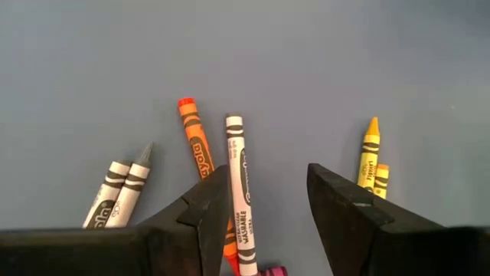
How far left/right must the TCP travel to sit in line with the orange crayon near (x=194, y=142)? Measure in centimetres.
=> Left 3.5 centimetres
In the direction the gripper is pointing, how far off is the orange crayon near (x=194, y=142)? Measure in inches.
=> Around 0.8 inches
